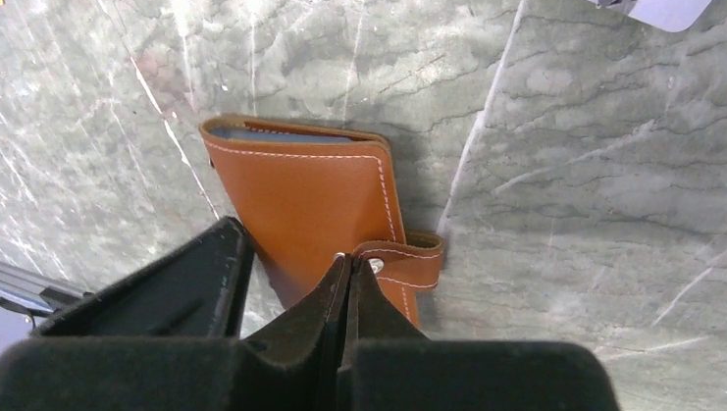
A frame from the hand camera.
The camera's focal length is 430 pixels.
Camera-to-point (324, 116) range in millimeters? 144 mm
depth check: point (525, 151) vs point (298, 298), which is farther point (298, 298)
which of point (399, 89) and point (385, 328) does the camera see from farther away point (399, 89)
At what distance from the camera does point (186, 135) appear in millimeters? 184 mm
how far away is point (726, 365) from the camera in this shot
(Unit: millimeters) 138 mm
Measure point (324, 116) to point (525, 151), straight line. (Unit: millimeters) 66 mm
